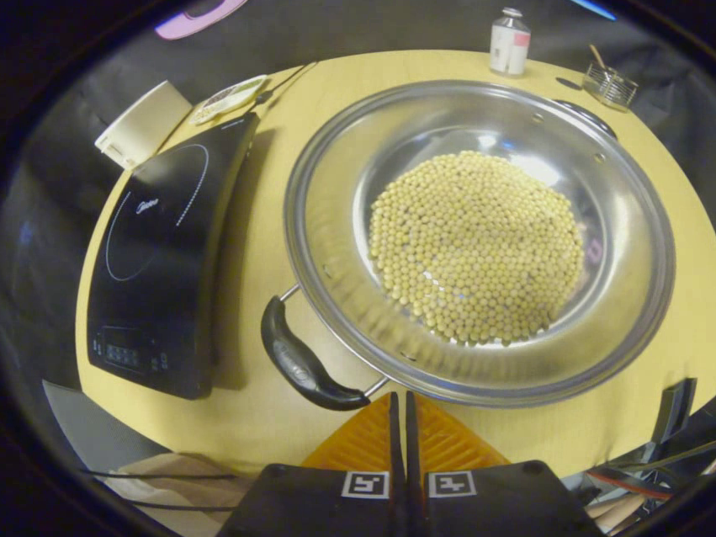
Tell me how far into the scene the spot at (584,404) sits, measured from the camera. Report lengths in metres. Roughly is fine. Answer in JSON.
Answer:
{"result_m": 0.14}
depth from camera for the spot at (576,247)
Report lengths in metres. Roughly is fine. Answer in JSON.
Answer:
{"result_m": 0.18}
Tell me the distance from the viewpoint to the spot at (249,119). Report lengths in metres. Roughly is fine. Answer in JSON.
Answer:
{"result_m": 0.27}
